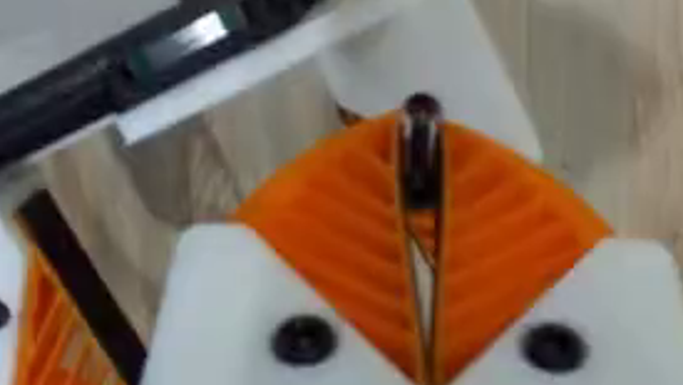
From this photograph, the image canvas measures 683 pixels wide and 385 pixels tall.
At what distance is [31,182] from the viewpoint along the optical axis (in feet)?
0.851

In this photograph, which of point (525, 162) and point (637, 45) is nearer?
point (525, 162)

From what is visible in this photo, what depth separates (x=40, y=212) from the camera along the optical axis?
259 millimetres

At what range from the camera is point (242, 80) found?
0.682ft

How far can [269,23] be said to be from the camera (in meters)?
0.204

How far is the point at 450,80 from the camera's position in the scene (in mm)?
212

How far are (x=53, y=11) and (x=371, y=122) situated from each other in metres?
0.069

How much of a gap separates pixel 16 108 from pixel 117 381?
0.312ft

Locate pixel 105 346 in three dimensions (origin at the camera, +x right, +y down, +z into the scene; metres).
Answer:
(-0.066, 0.043, 0.266)

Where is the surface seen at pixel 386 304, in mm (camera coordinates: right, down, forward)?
(8, 18, 151)

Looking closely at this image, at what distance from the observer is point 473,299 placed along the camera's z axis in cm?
15.1

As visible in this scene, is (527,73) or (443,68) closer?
(443,68)

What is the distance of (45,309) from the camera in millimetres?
258

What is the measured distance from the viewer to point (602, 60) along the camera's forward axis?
39.1 cm

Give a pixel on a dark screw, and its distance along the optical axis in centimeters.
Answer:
[416, 140], 18.1 centimeters

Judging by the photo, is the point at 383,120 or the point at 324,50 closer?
the point at 383,120

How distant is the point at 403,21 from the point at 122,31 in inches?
2.48
